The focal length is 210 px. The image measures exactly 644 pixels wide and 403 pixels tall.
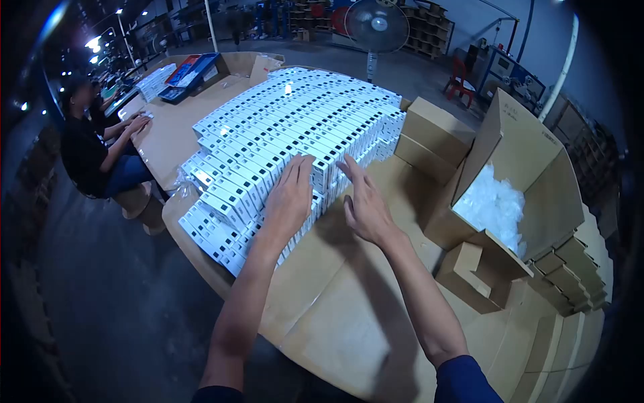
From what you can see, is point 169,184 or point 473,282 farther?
point 169,184

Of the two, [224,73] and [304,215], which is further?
[224,73]

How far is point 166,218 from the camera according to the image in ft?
1.823

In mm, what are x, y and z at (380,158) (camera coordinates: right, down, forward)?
(208, -144, 648)

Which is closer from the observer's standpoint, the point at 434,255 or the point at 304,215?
the point at 304,215

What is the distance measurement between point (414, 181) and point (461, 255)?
305 millimetres

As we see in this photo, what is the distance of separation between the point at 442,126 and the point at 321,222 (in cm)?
44.4

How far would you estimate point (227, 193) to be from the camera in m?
0.389

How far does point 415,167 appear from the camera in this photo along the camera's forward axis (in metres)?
0.647

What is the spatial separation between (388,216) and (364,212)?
0.154 ft

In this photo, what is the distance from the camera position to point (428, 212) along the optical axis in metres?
0.570

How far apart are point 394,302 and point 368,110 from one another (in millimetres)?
512

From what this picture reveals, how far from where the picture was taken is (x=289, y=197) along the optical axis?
0.345 meters

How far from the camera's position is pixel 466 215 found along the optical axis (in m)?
0.441

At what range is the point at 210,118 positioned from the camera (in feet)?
1.758

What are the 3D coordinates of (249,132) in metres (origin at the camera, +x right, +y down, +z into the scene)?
(-0.173, -0.176, 0.486)

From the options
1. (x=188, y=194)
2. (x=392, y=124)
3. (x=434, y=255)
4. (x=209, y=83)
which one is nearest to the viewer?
(x=434, y=255)

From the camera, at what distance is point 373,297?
43.9 centimetres

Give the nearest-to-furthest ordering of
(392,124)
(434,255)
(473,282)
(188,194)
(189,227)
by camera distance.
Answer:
(473,282) → (189,227) → (434,255) → (392,124) → (188,194)

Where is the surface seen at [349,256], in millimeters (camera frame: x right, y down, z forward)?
(82, 135, 498)

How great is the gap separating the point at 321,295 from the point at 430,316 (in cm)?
25.7

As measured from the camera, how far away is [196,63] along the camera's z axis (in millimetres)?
1080

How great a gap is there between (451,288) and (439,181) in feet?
1.179
